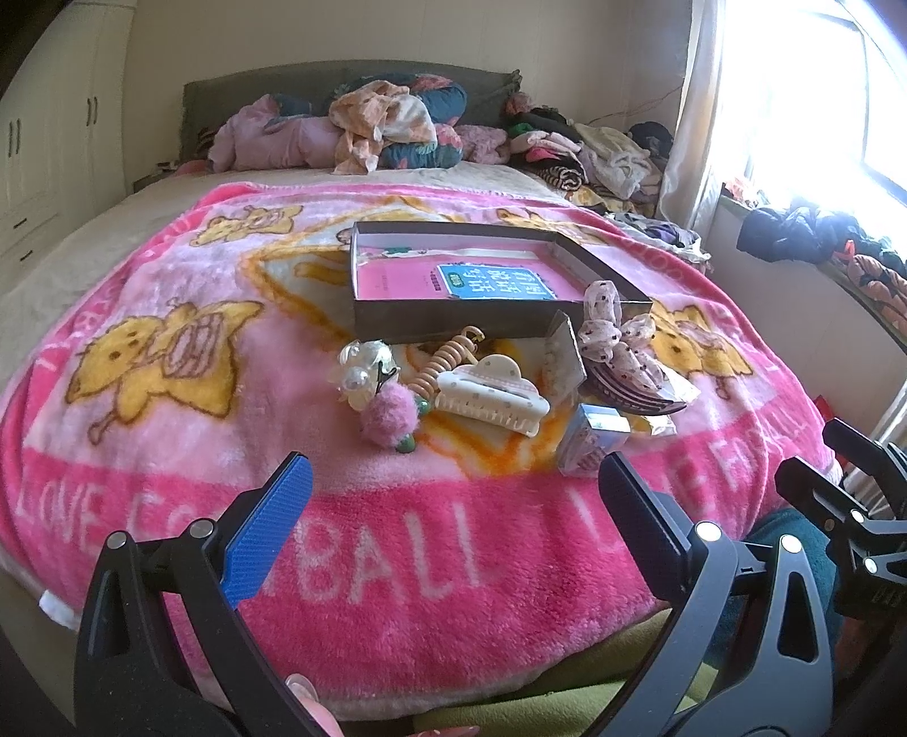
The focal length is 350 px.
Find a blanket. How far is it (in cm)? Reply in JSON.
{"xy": [379, 113], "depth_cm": 102.6}
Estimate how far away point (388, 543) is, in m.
0.163
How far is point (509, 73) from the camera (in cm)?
170.8
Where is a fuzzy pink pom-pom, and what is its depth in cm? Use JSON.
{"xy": [389, 418], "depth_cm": 19.5}
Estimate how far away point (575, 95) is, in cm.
180.8
